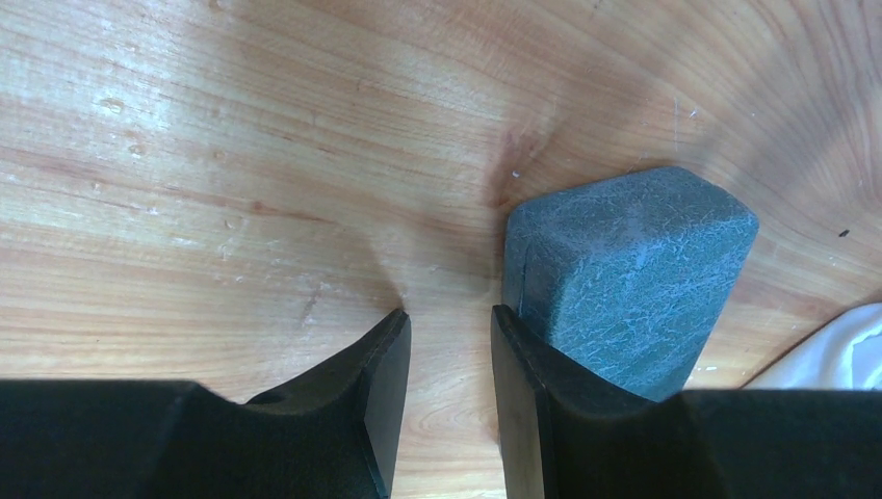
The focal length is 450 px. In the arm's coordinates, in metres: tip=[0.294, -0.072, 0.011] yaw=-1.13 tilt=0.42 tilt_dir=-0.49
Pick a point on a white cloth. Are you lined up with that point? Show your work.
White cloth: pixel (834, 363)
Where the gripper would land: (442, 301)
Gap right in the image ≈ 0.231 m
Gap up in the image ≈ -0.097 m
Image right, in the arm's axes = (cos(yaw), sin(yaw)) = (cos(-1.13), sin(-1.13)) = (0.427, -0.904)
Image up, in the arm's axes = (-sin(yaw), cos(yaw)) = (0.904, 0.427)
Move = gap right × image right + gap up × image up = 0.231 × (0.427, -0.904) + (-0.097) × (0.904, 0.427) = (0.011, -0.250) m
New position = tip + move = (0.294, -0.072) + (0.011, -0.250) = (0.305, -0.322) m
Distance to move = √(0.011² + (-0.250)²) = 0.250 m
Lined up (within 0.02 m)? 0.250 ≥ 0.02, so no
